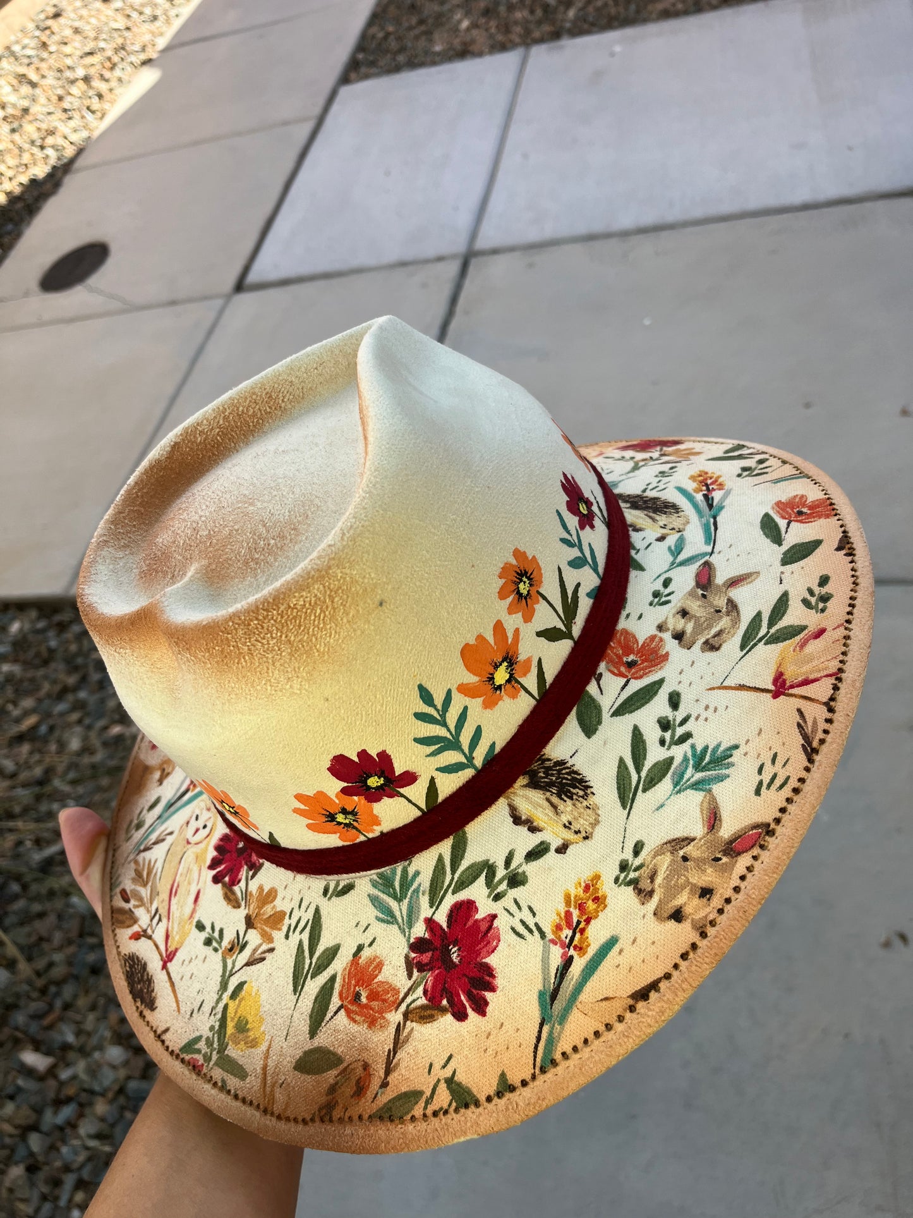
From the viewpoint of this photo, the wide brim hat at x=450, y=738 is 0.410m away.
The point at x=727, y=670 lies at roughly 0.441m from the camera.
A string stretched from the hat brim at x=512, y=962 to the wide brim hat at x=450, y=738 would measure 0.088m.
